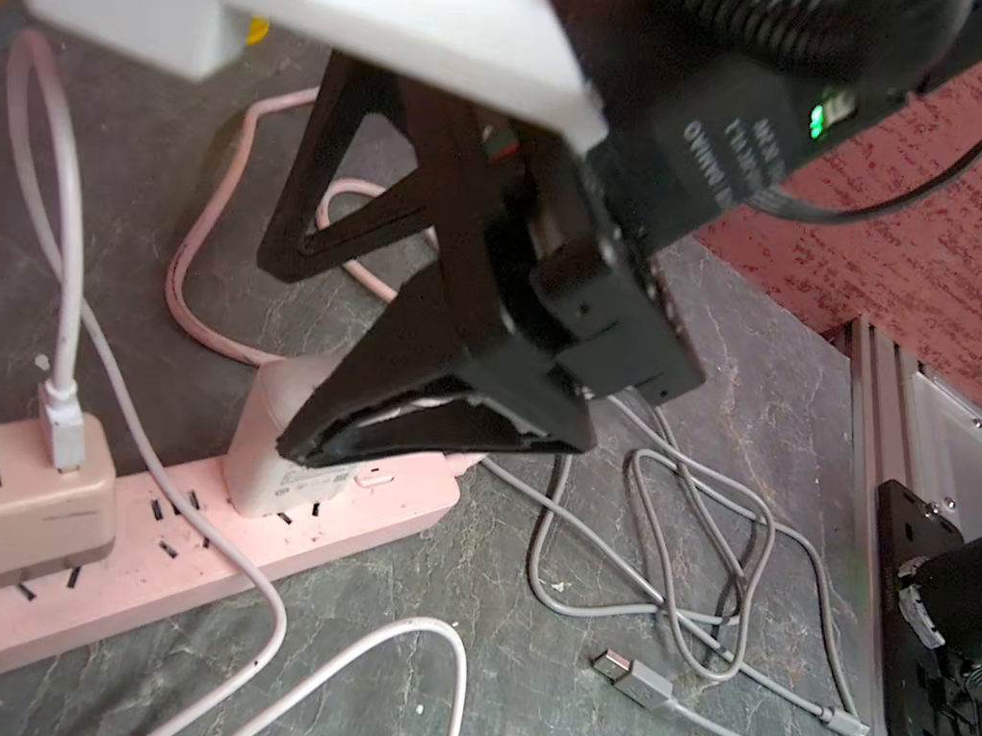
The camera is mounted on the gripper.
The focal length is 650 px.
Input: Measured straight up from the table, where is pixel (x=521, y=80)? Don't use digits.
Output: Twenty centimetres.
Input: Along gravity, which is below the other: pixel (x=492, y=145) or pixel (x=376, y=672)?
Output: Pixel (x=376, y=672).
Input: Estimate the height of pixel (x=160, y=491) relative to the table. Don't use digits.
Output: Three centimetres.
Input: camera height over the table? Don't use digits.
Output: Twenty-five centimetres.
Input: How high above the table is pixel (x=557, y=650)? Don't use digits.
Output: Zero centimetres.
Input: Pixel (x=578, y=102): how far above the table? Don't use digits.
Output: Twenty centimetres.
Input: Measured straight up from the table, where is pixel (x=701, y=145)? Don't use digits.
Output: Twenty centimetres.
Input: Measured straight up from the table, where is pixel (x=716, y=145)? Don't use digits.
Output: Twenty-one centimetres.
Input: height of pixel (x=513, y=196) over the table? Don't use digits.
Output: Nineteen centimetres.
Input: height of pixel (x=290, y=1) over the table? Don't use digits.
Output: Twenty centimetres.
